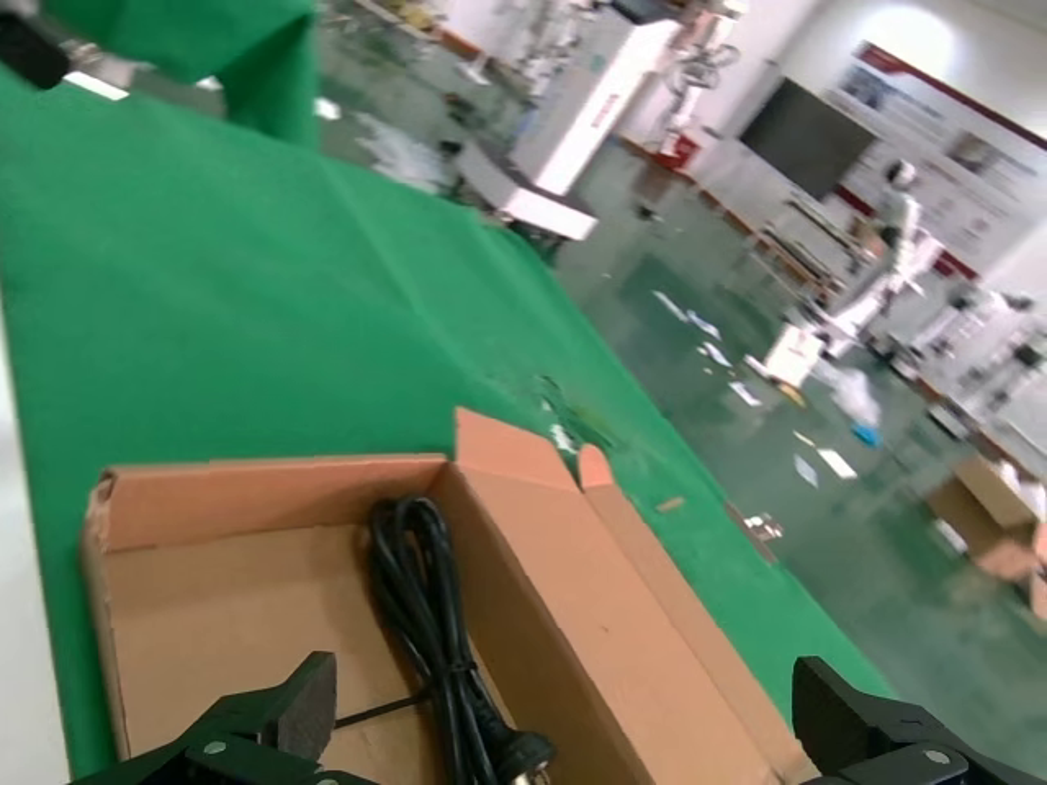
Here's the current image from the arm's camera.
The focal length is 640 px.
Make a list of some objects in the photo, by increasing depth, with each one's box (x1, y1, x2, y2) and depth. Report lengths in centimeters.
1. open cardboard box: [83, 410, 816, 785]; 29.2 cm
2. coiled black power cable: [337, 497, 555, 785]; 32.9 cm
3. white plastic bag: [355, 113, 450, 193]; 316.6 cm
4. open cardboard box: [928, 455, 1037, 582]; 330.3 cm
5. white paper sheet: [818, 450, 857, 479]; 349.1 cm
6. blue plastic object: [852, 424, 882, 448]; 404.3 cm
7. white plastic bag: [811, 360, 882, 428]; 454.9 cm
8. black display screen: [739, 80, 875, 200]; 556.4 cm

